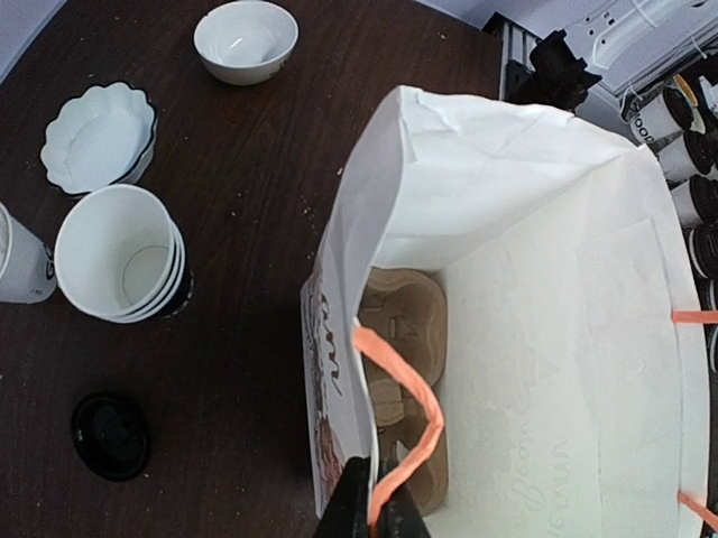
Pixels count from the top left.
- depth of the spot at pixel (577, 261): 0.181 meters
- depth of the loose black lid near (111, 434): 0.286 meters
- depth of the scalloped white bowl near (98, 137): 0.328 meters
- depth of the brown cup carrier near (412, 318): 0.299 meters
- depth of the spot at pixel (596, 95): 0.576 meters
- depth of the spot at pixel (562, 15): 0.498 meters
